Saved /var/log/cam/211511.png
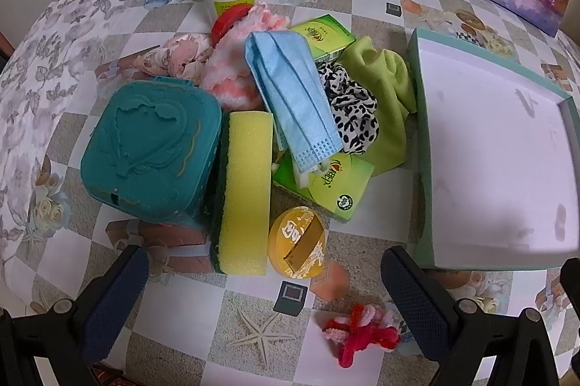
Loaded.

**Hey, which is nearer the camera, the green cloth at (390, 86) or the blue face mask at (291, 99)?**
the blue face mask

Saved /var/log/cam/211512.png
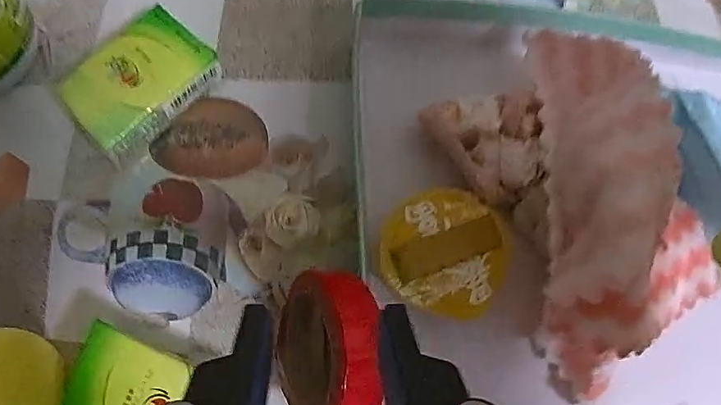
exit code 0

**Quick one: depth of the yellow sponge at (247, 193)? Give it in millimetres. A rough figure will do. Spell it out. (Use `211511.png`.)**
one hundred forty-five millimetres

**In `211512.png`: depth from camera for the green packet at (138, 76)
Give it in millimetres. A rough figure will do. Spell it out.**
two hundred one millimetres

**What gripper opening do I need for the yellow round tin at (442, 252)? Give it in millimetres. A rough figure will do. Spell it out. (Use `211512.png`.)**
fifty-two millimetres

